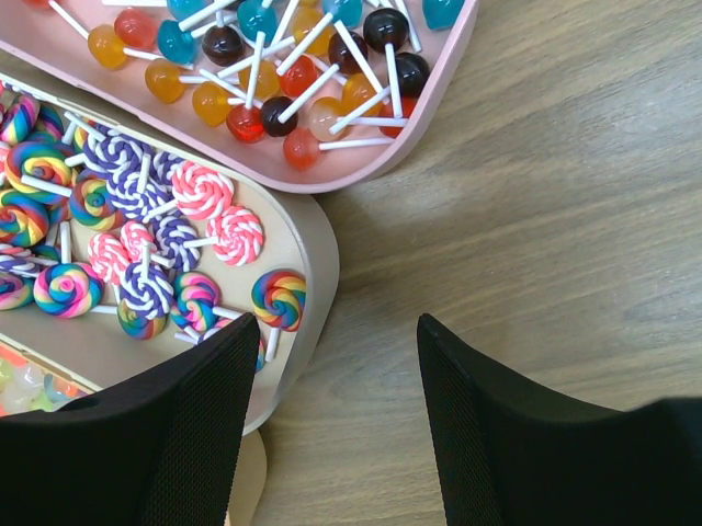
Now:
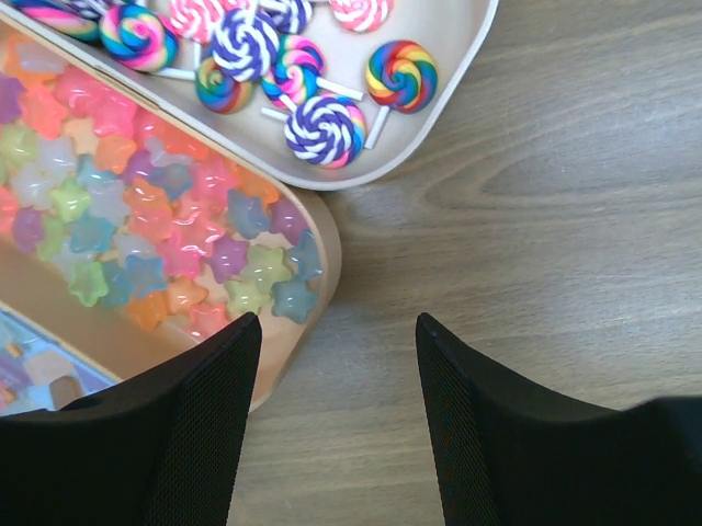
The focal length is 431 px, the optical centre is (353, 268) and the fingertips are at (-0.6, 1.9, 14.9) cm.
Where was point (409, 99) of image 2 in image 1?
[291, 322]
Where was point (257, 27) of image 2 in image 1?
[152, 279]
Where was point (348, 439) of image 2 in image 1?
out of view
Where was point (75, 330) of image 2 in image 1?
out of view
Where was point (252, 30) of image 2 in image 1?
[149, 281]
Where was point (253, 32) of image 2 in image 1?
[150, 282]
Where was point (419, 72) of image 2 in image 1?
[296, 300]
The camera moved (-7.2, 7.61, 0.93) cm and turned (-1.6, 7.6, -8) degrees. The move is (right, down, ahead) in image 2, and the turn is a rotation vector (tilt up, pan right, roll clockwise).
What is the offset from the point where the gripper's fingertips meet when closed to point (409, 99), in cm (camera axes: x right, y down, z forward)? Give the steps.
Match in image 1: (291, 322)
Lens distortion: small
Without the rotation = (291, 322) rotated by (1.6, -7.6, 8) degrees = (225, 298)
Disparity in y = 298 - 99 = 199 px
Pixels from centre = 298 - 268 = 30 px
Depth = (focal length × move down - pixels from centre × move ahead) / disparity = (431 × 7.61 - 30 × 0.93) / 199 = (3279.91 - 27.9) / 199 = 3252.01 / 199 = 16.3 cm
Right of the camera = (x - centre x) × depth / focal length = (409 - 353) × 16.3 / 431 = 2.1 cm
Down from the camera = (y - centre y) × depth / focal length = (99 - 268) × 16.3 / 431 = -6.4 cm
Offset = (right, down, depth) - fingertips = (2.1, -6.4, 16.3) - (-0.6, 1.9, 14.9) = (2.7, -8.3, 1.4) cm
Is that point where the fingertips would close? no
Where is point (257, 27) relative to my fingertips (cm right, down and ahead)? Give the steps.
Match in image 1: (152, 279)
Lens distortion: small
Without the rotation = (152, 279) rotated by (1.6, -7.6, 8) degrees = (79, 233)
Disparity in y = 233 - 27 = 206 px
Pixels from centre = 233 - 268 = -35 px
Depth = (focal length × move down - pixels from centre × move ahead) / disparity = (431 × 7.61 - (-35) × 0.93) / 206 = (3279.91 - (-32.55)) / 206 = 3312.46 / 206 = 16.1 cm
Right of the camera = (x - centre x) × depth / focal length = (257 - 353) × 16.1 / 431 = -3.6 cm
Down from the camera = (y - centre y) × depth / focal length = (27 - 268) × 16.1 / 431 = -9.0 cm
Offset = (right, down, depth) - fingertips = (-3.6, -9.0, 16.1) - (-0.6, 1.9, 14.9) = (-3.0, -10.9, 1.2) cm
Is that point where the fingertips would close? no
